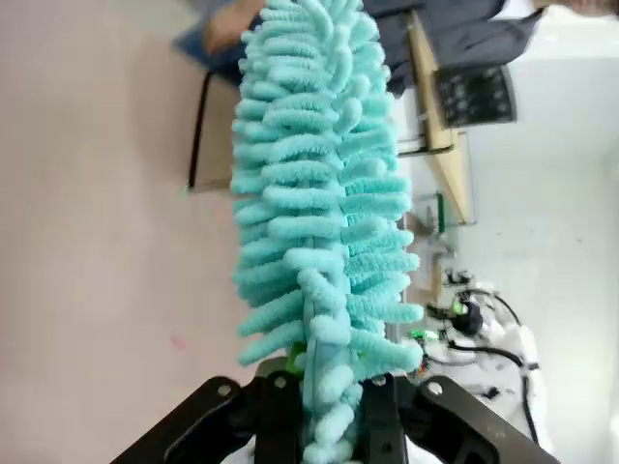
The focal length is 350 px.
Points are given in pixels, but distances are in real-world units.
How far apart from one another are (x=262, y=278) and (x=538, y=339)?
140.17 inches

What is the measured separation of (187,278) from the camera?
1.567ft

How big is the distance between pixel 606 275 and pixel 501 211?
4.314 feet

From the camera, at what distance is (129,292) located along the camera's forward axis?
390mm

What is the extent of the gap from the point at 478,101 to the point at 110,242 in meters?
0.478

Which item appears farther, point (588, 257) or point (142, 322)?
point (588, 257)

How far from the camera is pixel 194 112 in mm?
501

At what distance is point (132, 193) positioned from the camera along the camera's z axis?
404 mm

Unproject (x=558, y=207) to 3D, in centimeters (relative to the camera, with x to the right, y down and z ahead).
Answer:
(244.4, -29.3, 283.1)

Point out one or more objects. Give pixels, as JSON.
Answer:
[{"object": "teal chenille duster", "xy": [325, 193]}]

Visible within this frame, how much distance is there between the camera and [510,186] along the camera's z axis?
309.5cm

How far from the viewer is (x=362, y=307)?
4.13 inches

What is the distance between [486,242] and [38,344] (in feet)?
11.557

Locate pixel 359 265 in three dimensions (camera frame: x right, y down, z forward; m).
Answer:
(0.016, 0.009, 0.110)

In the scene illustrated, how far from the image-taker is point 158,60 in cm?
43.6

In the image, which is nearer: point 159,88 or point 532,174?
point 159,88

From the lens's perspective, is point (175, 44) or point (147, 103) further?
point (175, 44)

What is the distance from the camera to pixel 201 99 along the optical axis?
512mm
